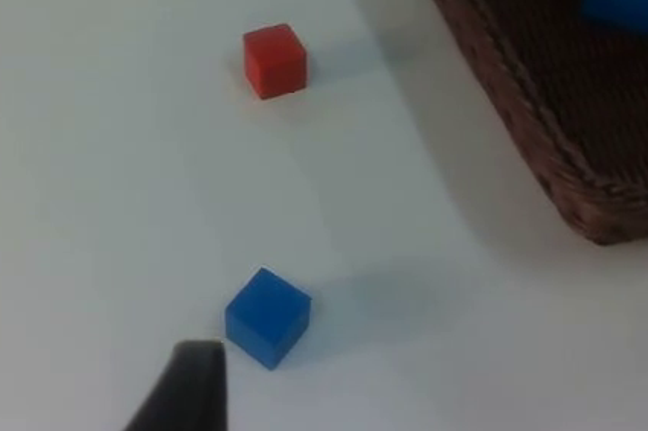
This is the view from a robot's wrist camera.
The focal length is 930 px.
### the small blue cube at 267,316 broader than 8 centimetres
Nope

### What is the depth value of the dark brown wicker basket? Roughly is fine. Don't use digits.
Forty-eight centimetres

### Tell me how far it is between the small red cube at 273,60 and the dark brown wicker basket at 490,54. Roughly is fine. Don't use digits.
Twelve centimetres

